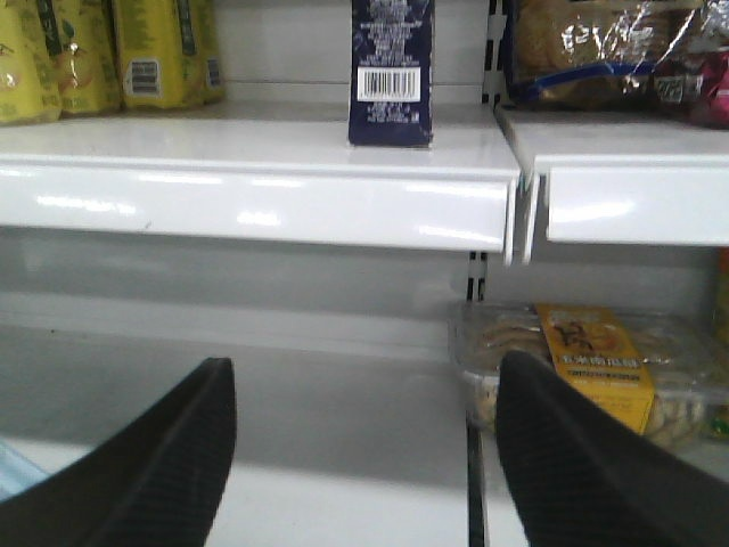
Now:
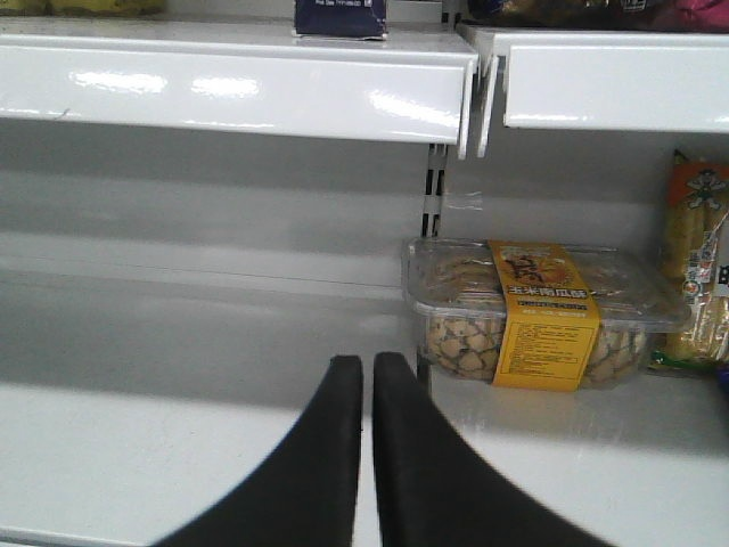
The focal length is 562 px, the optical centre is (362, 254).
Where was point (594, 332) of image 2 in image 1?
[648, 402]
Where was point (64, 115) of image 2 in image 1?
[146, 228]
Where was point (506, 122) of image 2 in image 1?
[549, 237]
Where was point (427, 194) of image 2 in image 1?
[472, 259]
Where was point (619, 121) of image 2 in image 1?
[657, 237]
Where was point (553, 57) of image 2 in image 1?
[591, 179]
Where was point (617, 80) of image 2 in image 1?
[654, 199]
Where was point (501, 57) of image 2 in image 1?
[542, 176]
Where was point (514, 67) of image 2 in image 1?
[555, 188]
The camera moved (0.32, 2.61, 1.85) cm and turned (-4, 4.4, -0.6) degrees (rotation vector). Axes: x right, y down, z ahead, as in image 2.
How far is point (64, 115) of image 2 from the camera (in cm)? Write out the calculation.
Same point in image 1: (146, 228)
Lens distortion: small
Corrected for the turn = (146, 228) rotated by (4, -4.4, 0.6) degrees = (94, 184)
Parallax in y = 184 - 115 = 69 px
Pixels from centre = 184 - 254 = -70 px
Depth = (focal length * move down - pixels from centre * move ahead) / parallax = (562 * 2.61 - (-70) * 1.85) / 69 = (1466.82 - (-129.5)) / 69 = 1596.32 / 69 = 23.1 cm
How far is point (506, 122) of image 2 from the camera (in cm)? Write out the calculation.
Same point in image 1: (549, 237)
Lens distortion: small
Corrected for the turn = (549, 237) rotated by (4, -4.4, 0.6) degrees = (503, 200)
Parallax in y = 200 - 122 = 78 px
Pixels from centre = 200 - 254 = -54 px
Depth = (focal length * move down - pixels from centre * move ahead) / parallax = (562 * 2.61 - (-54) * 1.85) / 78 = (1466.82 - (-99.9)) / 78 = 1566.72 / 78 = 20.1 cm
